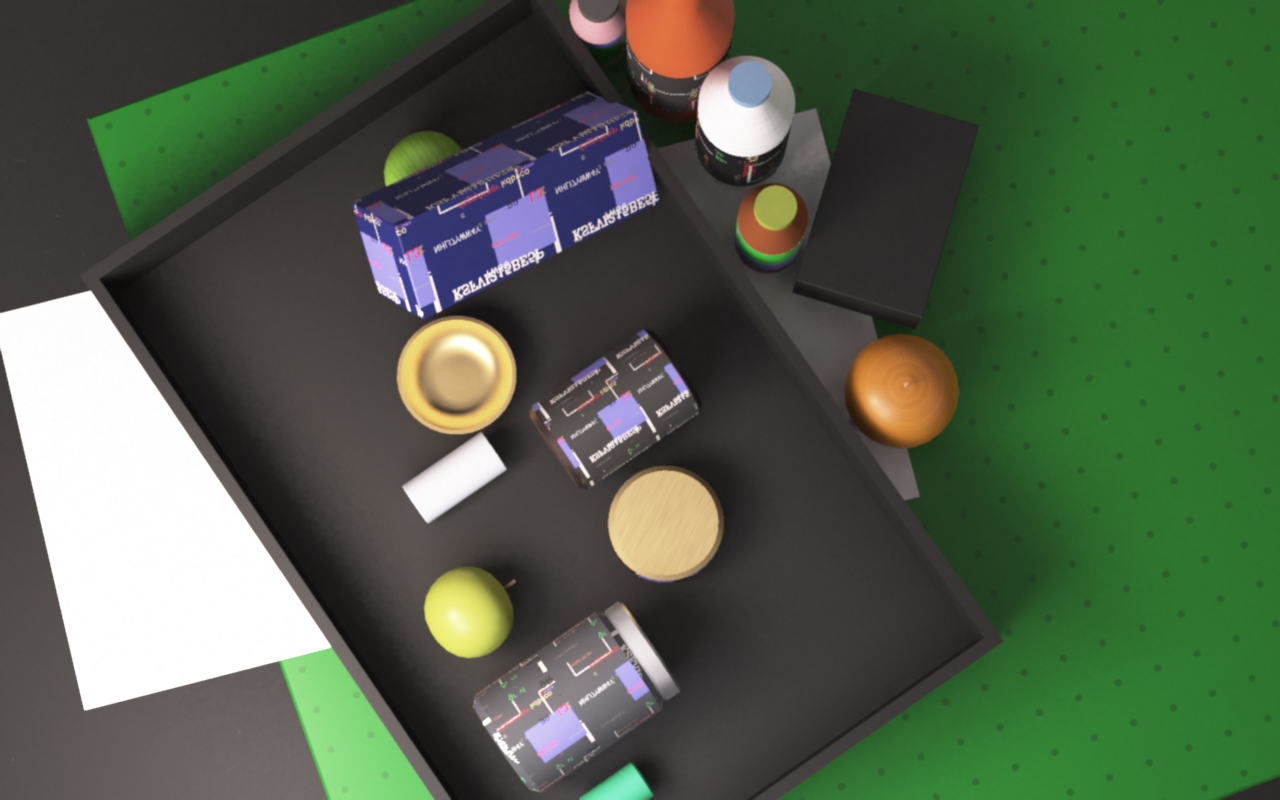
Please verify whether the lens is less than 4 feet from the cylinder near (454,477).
no
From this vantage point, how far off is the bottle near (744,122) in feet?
6.6 feet
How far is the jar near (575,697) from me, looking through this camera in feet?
6.7 feet
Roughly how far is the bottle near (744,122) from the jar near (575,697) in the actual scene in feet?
1.4 feet
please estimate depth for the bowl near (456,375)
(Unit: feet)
7.1 feet
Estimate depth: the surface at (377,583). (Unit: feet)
7.0 feet
